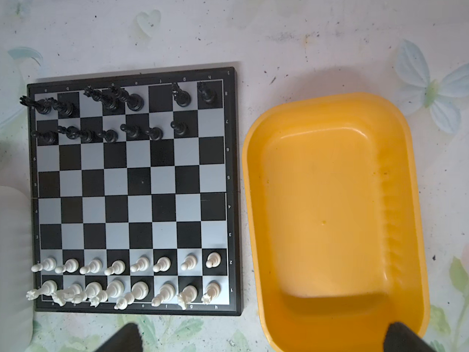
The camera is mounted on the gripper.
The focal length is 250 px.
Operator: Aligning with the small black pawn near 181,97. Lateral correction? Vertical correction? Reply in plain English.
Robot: Aiming the tool tip at the small black pawn near 181,97 without moving forward requires 9.2 centimeters left and 4.9 centimeters up.
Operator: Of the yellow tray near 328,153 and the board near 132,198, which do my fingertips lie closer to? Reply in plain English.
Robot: In the comparison of the yellow tray and the board, the gripper's nearest is the yellow tray.
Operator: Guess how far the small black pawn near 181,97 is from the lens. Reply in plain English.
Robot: Looking through the camera, the small black pawn near 181,97 is about 29.3 centimeters away.
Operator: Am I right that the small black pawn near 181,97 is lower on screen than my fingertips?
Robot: No.
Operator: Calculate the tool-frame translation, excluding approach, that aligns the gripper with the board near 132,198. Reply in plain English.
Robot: In gripper coordinates, pointing the fingers straight at the board near 132,198 calls for a shift of 16.3 centimeters left and 6.1 centimeters down.
